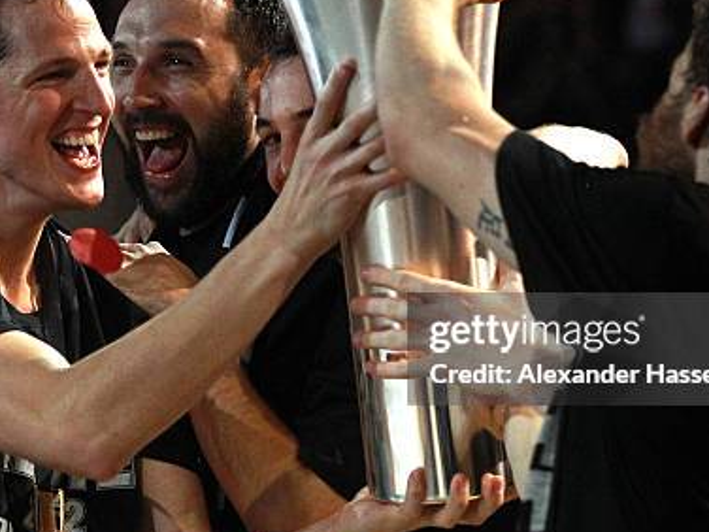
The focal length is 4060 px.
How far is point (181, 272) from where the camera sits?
6.34m

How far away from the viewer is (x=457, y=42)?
16.6ft

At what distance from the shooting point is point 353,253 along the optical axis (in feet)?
17.5

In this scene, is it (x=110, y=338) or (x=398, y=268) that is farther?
(x=110, y=338)

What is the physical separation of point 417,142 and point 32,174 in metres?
1.38

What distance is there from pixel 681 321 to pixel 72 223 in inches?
172

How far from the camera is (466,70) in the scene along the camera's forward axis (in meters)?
4.81

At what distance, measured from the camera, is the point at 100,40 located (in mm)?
6234

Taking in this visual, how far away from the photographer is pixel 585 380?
484 cm

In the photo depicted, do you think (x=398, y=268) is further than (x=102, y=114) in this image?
No

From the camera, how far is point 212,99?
25.3 ft

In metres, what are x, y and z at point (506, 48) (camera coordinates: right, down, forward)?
(0.48, -0.69, 12.80)

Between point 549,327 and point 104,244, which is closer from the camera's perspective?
point 549,327

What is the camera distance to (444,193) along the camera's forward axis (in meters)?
4.82

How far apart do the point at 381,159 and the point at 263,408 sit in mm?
1239

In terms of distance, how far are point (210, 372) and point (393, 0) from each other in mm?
722

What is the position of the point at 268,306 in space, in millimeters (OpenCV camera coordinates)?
(-113, 53, 5344)

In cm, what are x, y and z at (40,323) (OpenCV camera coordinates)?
(-47, 9, 614)

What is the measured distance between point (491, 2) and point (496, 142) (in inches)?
21.8

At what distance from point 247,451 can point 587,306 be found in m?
1.61

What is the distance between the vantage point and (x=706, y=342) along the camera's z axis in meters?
4.73
